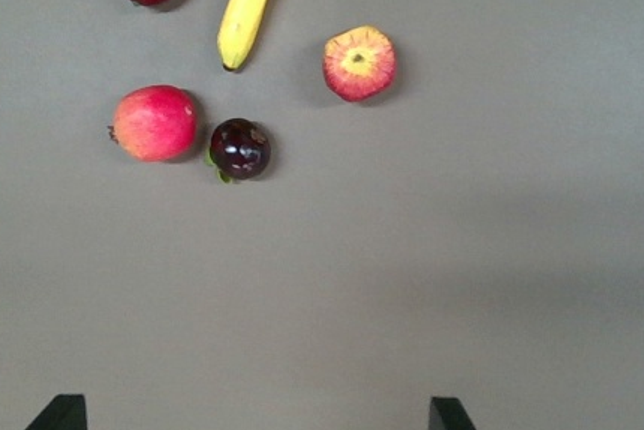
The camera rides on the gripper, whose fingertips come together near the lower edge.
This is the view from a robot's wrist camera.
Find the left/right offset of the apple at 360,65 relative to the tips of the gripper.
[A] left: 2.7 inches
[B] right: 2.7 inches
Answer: B
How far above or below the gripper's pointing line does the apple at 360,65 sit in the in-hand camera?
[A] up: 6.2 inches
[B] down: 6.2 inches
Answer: A
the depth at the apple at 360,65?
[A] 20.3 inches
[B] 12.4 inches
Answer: A
